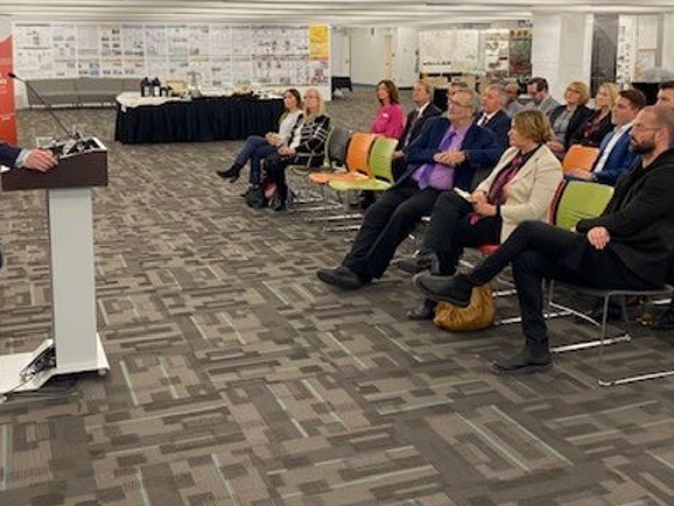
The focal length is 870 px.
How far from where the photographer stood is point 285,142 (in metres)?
8.36

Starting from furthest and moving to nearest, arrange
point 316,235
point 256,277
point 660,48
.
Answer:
1. point 660,48
2. point 316,235
3. point 256,277

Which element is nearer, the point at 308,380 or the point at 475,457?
the point at 475,457

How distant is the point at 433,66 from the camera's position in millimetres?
30333

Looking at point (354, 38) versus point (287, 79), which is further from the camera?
point (354, 38)

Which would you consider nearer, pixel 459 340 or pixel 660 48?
pixel 459 340

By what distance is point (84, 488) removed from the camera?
3.12 metres

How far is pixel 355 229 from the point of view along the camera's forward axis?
733cm

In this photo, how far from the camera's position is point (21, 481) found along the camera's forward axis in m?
3.17

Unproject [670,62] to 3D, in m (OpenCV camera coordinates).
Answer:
(8.02, -4.57, 20.44)

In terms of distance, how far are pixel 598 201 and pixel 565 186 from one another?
0.37 m

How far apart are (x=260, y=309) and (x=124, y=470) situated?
1.99 meters

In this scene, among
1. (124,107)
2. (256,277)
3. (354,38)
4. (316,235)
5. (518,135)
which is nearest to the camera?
(518,135)

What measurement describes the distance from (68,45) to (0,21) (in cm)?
1160

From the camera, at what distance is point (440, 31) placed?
29.9 m

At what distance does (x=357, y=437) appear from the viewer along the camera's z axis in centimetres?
349

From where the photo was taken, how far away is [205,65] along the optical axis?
23306 mm

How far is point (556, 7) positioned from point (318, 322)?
50.3ft

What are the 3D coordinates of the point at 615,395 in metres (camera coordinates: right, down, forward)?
(1.24, 0.63, 3.88)

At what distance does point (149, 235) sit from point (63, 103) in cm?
1735

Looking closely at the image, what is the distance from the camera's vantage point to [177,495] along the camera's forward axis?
3.07 metres

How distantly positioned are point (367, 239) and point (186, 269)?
4.42 feet

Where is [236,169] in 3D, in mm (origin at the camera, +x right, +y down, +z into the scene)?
(-1062, -887, 9155)
